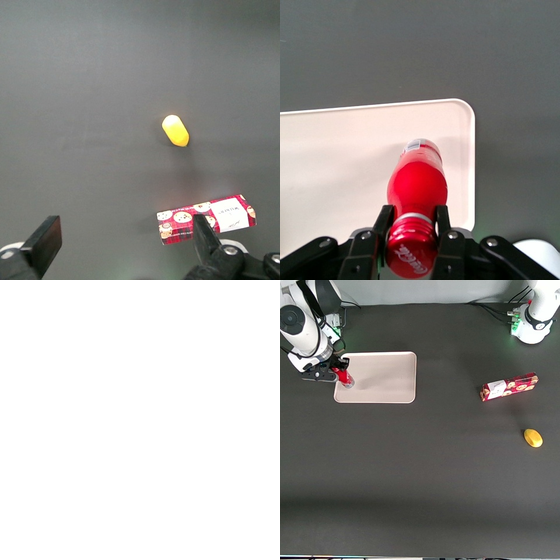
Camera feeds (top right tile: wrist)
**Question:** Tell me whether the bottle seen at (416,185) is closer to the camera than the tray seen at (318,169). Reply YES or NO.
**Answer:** YES.

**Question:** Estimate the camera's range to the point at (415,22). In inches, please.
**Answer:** Around 12 inches.

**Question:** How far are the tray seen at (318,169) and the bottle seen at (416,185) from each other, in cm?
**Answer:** Around 27 centimetres.

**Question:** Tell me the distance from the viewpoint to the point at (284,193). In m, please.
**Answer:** Around 0.39 metres.

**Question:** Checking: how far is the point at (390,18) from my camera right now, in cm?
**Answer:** Around 31 centimetres.

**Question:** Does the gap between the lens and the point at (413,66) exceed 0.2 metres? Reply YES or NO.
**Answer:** YES.

